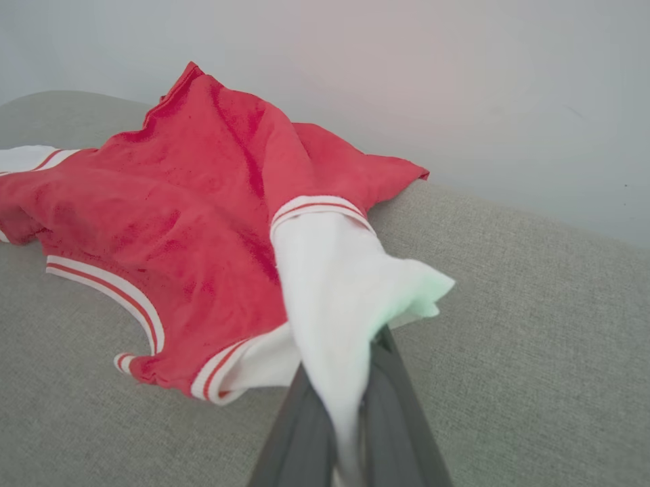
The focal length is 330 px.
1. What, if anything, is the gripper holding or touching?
The gripper is holding a white part of the garment.
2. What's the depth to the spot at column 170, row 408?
~0.191 meters
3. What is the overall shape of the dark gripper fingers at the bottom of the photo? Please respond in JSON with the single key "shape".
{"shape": "tapered"}
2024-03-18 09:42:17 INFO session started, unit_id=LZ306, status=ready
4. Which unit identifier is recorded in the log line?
LZ306
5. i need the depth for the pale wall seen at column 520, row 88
~0.319 meters
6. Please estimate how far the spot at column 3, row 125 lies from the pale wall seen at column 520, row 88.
~0.616 meters
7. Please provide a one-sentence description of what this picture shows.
A red and white garment with striped trim lies on a grey textured surface in front of a pale wall, while dark gripper fingers hold part of its white fabric.
